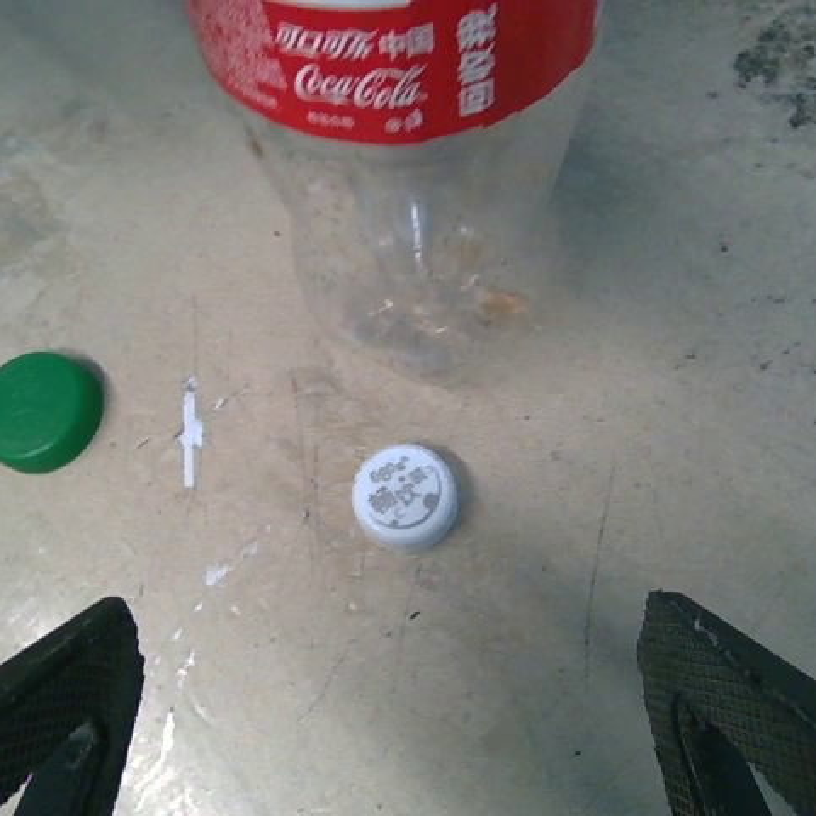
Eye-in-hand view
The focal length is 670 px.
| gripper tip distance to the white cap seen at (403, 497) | 9.1 cm |
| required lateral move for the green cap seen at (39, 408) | left |
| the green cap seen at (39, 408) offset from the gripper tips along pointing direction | 11.9 cm |
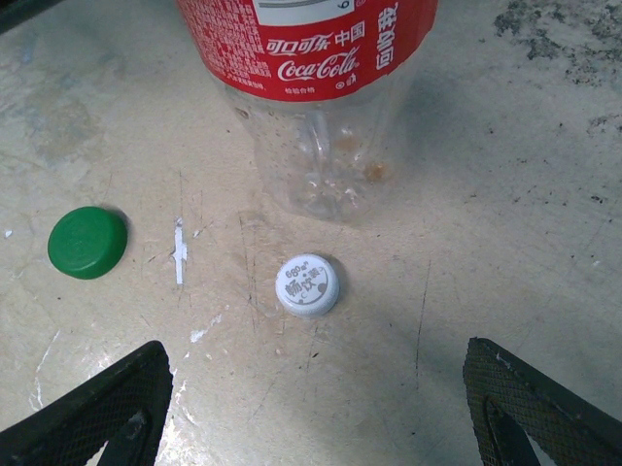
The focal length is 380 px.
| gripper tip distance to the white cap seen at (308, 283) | 8.4 cm |
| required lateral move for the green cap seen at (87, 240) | left |
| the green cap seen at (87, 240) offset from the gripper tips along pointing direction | 10.7 cm |
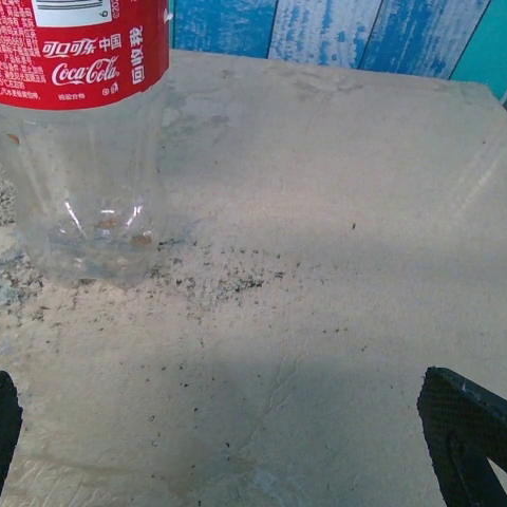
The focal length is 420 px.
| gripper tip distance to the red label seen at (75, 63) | 9.7 cm |
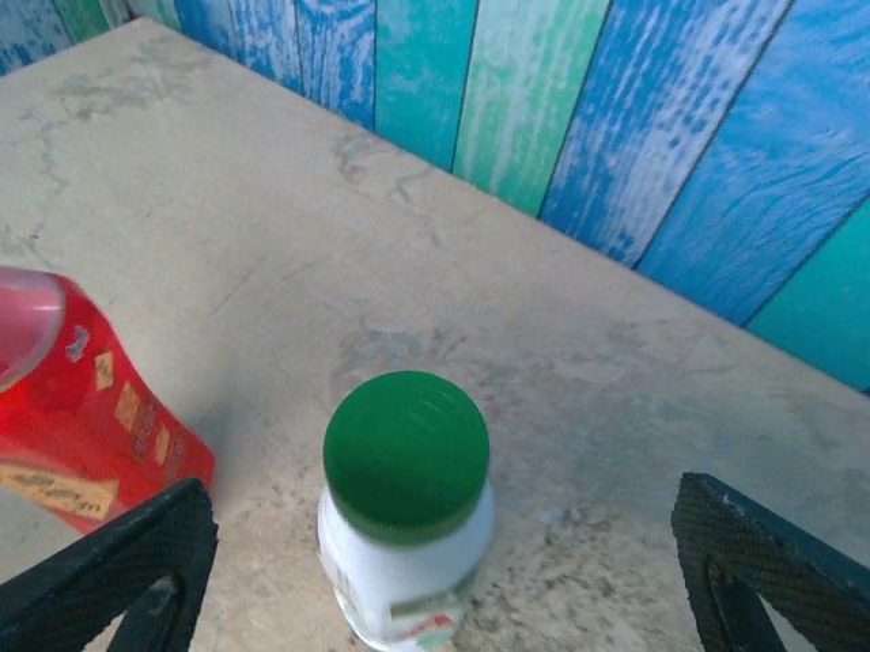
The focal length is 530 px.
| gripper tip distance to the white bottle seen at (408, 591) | 8.2 cm |
